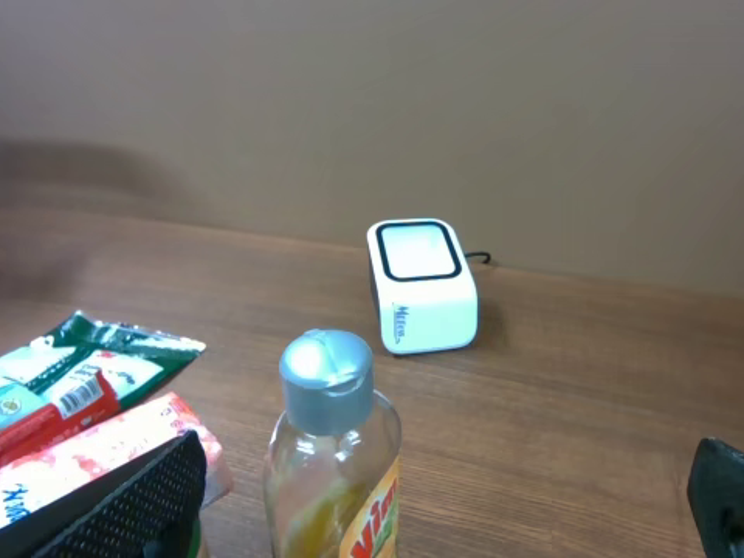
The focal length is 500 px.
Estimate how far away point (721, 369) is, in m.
0.46
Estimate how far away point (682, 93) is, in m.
0.51
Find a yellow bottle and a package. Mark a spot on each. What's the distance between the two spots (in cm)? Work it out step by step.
Yellow bottle: pixel (330, 467), depth ≈ 17.3 cm
Package: pixel (44, 475), depth ≈ 18.4 cm
Offset across the image ≈ 10.9 cm
Depth offset = 18.4 - 17.3 = 1.1 cm
Straight-line distance = √(offset across the image² + depth offset²) = √(10.9² + 1.1²) = 11.0 cm
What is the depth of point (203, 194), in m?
0.71
